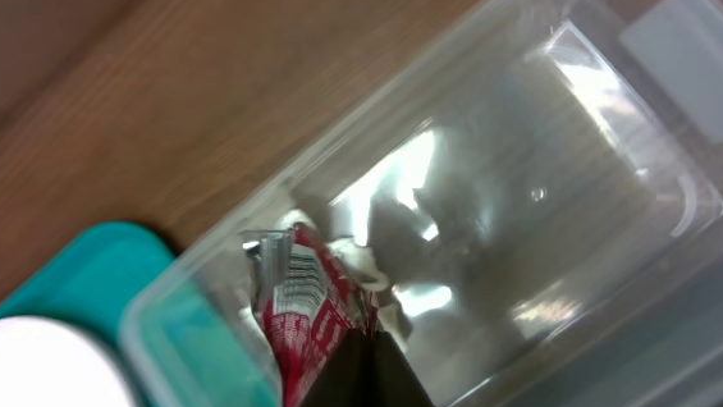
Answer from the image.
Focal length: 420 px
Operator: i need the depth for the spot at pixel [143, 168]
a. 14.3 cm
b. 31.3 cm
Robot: b
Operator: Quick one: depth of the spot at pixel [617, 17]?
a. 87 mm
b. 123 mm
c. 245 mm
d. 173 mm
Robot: c
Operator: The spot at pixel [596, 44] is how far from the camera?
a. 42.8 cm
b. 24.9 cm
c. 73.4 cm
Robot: b
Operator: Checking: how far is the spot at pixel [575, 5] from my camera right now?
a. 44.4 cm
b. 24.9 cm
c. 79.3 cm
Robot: b
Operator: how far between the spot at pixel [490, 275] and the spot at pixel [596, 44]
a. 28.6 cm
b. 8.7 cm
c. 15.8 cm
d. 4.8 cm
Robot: c
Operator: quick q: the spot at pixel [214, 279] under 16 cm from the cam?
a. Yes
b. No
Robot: b
